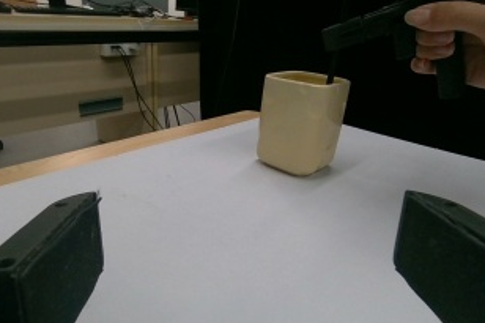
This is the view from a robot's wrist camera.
Does the cup near (303,111) fit in 13 centimetres of space side to side?
A) Yes
B) No
Answer:
A) Yes
How far off is the cup near (303,111) from whoever took this picture?
A) 37.1 centimetres
B) 26.4 centimetres
Answer:
A) 37.1 centimetres
